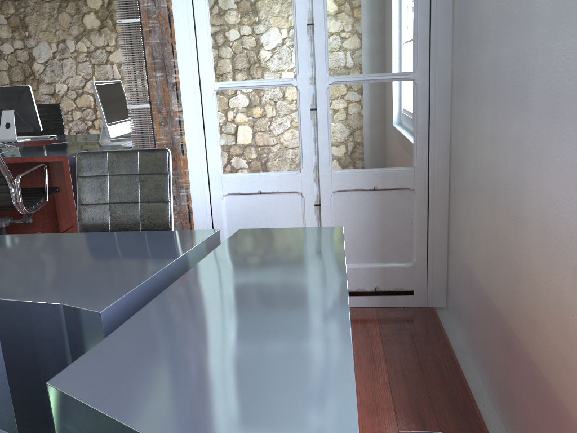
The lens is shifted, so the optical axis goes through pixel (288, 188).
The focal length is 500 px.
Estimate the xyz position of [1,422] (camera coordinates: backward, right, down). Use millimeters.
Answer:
(-1241, -714, 582)

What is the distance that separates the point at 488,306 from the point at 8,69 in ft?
18.3

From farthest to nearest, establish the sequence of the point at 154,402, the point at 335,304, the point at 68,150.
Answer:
the point at 68,150
the point at 335,304
the point at 154,402

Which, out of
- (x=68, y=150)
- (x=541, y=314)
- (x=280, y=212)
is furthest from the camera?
(x=68, y=150)

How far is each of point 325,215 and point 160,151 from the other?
0.86m

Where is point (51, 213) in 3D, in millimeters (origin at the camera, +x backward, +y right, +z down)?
(-4117, -1955, 205)

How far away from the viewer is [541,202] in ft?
4.41

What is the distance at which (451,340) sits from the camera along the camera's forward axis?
7.45 ft

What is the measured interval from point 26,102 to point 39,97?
4.16 feet

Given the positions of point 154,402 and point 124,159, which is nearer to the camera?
point 154,402

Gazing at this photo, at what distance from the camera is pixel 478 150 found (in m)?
1.92

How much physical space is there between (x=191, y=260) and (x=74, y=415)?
2.50 feet

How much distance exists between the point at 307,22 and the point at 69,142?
267 cm

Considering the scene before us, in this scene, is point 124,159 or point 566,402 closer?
point 566,402

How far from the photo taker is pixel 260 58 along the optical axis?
2362 mm

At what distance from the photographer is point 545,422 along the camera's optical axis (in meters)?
1.36

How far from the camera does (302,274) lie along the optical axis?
55.1 inches

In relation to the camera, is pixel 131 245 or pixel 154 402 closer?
pixel 154 402

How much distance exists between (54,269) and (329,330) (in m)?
0.93

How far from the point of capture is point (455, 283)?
2360mm

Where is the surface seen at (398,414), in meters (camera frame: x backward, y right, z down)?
(-1.79, 0.39, 0.81)

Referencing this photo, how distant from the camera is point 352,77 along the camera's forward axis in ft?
7.68

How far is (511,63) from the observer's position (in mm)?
1533
